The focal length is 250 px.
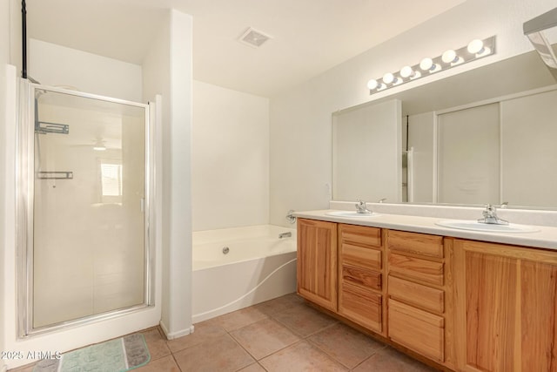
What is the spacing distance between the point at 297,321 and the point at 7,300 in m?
1.90

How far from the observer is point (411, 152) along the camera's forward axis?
2.10 m

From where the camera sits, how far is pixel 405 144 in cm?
214

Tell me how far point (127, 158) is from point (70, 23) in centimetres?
110

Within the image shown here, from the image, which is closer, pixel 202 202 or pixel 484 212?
pixel 484 212

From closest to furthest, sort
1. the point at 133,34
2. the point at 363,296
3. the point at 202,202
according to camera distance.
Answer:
1. the point at 363,296
2. the point at 133,34
3. the point at 202,202

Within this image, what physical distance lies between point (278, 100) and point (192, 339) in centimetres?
292

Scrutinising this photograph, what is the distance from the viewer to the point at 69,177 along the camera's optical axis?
1957 mm

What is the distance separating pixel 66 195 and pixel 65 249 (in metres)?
0.42

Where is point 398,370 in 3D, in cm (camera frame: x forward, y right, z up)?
(150, 70, -109)

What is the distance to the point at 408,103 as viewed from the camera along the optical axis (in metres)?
2.11

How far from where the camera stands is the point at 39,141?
1.79m

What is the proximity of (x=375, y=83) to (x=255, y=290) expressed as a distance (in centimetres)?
220

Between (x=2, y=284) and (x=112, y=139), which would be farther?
(x=112, y=139)

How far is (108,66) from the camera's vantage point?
252 cm

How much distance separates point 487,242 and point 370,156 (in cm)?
134

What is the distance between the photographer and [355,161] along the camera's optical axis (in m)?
2.54

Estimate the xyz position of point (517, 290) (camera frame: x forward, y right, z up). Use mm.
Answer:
(1122, 1055, -461)

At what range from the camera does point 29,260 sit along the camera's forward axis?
1.65m

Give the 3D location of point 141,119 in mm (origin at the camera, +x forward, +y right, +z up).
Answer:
(2107, -1137, 549)

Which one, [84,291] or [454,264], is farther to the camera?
[84,291]

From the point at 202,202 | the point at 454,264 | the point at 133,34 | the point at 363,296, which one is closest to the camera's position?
the point at 454,264

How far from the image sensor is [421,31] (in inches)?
78.7
